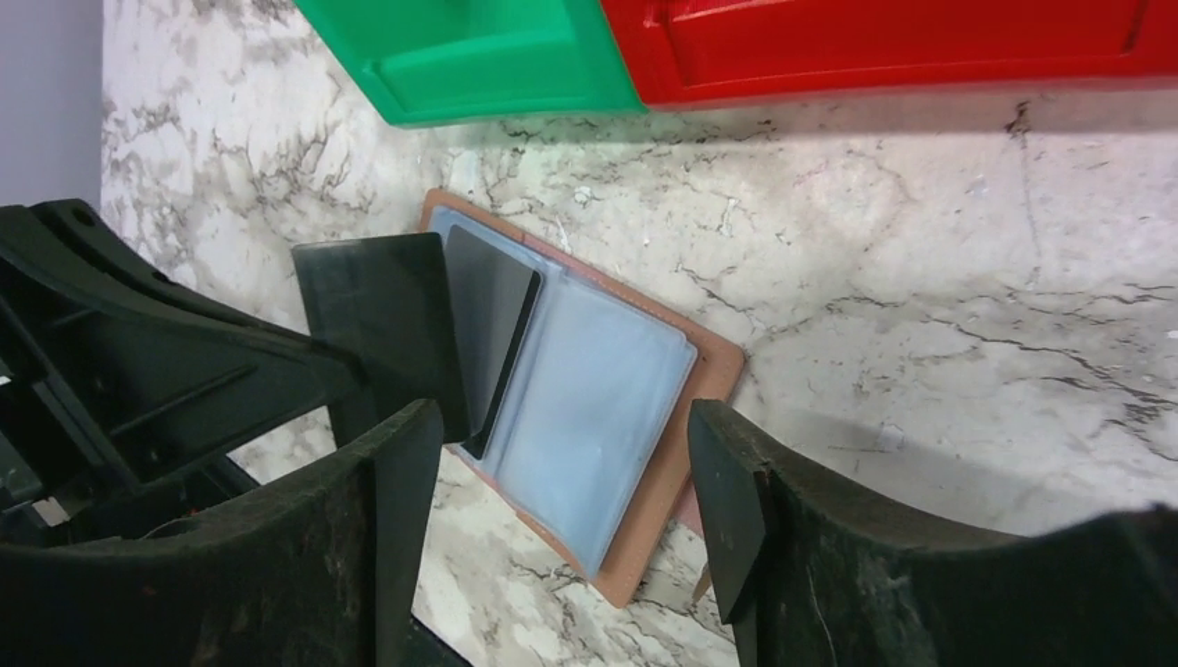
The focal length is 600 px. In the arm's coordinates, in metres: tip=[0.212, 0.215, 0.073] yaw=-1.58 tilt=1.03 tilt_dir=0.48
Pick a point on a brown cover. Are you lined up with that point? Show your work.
Brown cover: at (713, 375)
Going straight down, the gripper lands at: (666, 394)
Gap right in the picture ≈ 0.011 m
Gap up in the picture ≈ 0.006 m
Picture right, in the arm's axes = (cos(yaw), sin(yaw)) = (cos(-1.58), sin(-1.58)) = (-0.009, -1.000)
Picture up, in the arm's axes = (-sin(yaw), cos(yaw)) = (1.000, -0.009)
Move = gap right * picture right + gap up * picture up = 0.011 * (-0.009, -1.000) + 0.006 * (1.000, -0.009) = (0.006, -0.011) m
Goal = tip + move = (0.212, 0.215) + (0.006, -0.011) = (0.218, 0.204) m
Distance to move = sqrt(0.006^2 + (-0.011)^2) = 0.013 m
Lined up (within 0.02 m)? 0.013 < 0.02, so yes
